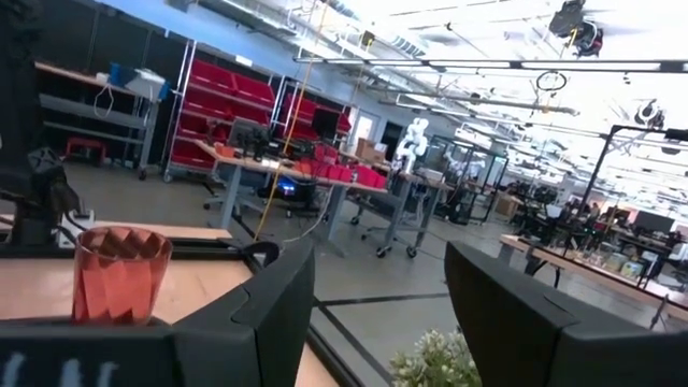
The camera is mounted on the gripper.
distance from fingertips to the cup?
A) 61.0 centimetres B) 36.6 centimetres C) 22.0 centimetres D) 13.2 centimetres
B) 36.6 centimetres
